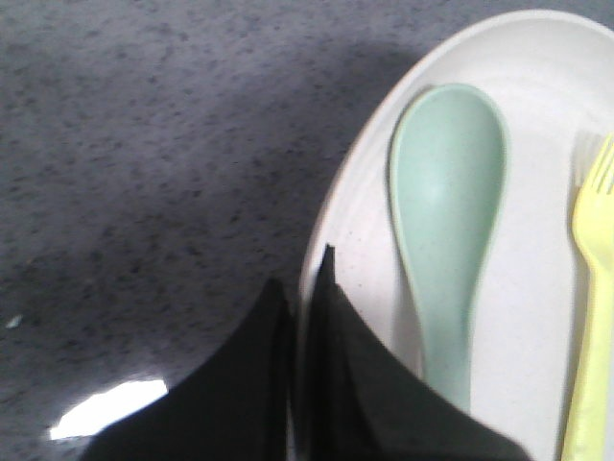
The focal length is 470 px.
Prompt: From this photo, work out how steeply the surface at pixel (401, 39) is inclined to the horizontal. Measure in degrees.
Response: 0

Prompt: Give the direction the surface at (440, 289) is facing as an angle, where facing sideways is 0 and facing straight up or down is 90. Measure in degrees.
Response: 84

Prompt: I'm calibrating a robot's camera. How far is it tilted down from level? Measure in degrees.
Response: 65

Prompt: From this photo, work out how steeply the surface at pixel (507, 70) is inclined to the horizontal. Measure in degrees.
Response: 51

